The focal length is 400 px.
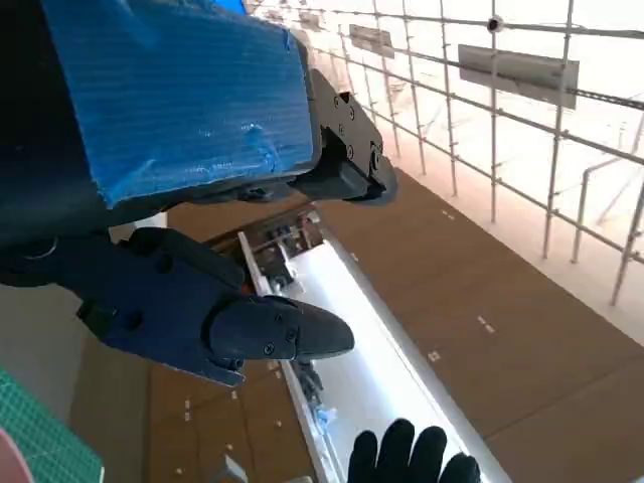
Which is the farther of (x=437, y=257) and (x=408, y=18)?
(x=408, y=18)

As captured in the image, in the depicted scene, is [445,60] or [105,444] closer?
[105,444]

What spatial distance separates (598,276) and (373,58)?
10.166ft

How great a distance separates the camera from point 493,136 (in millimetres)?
3158

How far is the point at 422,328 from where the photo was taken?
6.877 feet

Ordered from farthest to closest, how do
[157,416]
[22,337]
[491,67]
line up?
[491,67]
[157,416]
[22,337]

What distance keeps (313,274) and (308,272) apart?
0.053 metres

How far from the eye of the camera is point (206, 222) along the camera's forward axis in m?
3.715

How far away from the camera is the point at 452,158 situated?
3.539 m

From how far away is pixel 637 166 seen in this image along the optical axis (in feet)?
7.814

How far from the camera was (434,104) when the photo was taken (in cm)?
366.6

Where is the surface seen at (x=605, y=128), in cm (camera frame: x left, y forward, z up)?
(-181.0, 248.5, 73.6)

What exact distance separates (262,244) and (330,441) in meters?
1.973

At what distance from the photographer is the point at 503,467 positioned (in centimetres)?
151.1

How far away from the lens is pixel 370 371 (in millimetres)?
2340

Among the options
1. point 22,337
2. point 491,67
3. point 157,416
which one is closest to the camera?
point 22,337

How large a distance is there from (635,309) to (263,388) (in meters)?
2.157

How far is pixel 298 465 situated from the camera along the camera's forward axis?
5.562 feet

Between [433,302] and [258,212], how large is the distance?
2009 millimetres

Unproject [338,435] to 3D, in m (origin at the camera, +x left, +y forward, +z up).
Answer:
(-0.095, 2.092, -1.018)

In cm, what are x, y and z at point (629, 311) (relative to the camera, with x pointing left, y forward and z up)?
(-177.9, 225.2, -38.9)

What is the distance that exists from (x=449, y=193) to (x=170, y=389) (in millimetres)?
2650
